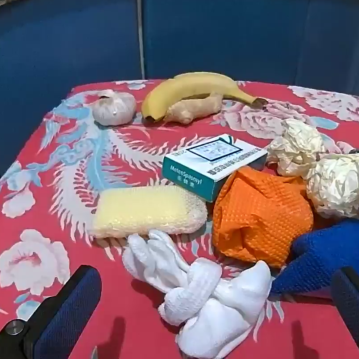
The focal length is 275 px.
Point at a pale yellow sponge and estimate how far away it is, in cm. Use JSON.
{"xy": [147, 211], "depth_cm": 19.1}
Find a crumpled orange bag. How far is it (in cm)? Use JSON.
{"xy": [263, 222], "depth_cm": 16.6}
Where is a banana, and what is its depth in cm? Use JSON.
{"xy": [194, 87], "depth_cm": 34.6}
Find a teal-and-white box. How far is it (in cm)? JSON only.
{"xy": [214, 162], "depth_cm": 21.2}
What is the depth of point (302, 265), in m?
0.148
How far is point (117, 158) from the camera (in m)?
0.269
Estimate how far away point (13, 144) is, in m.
0.454
